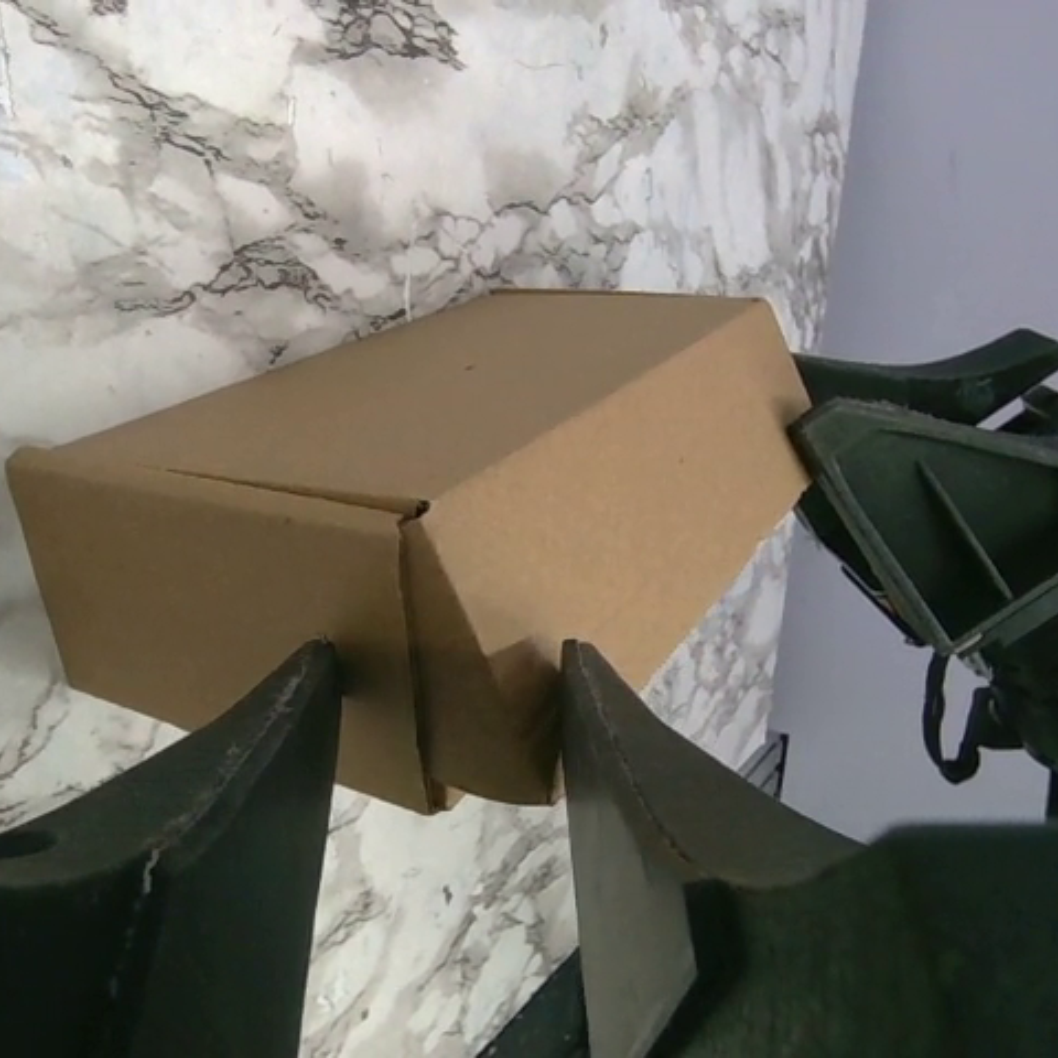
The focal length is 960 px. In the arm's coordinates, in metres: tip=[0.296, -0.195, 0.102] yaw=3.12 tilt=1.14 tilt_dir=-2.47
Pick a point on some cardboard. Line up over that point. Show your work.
Cardboard: at (492, 486)
Where the gripper would land: (445, 661)
Gap right in the image ~ 0.008 m
Gap up in the image ~ 0.027 m
Image right, in the arm's axes = (cos(yaw), sin(yaw)) = (cos(3.12), sin(3.12)) = (-1.000, 0.022)
Image up, in the arm's axes = (-sin(yaw), cos(yaw)) = (-0.022, -1.000)
Move = gap right * image right + gap up * image up = 0.008 * (-1.000, 0.022) + 0.027 * (-0.022, -1.000) = (-0.009, -0.027) m
Goal = tip + move = (0.296, -0.195) + (-0.009, -0.027) = (0.287, -0.222) m
Distance to move = sqrt((-0.009)**2 + (-0.027)**2) = 0.028 m
Lined up before moving (within 0.02 m)? 0.028 >= 0.02, so no
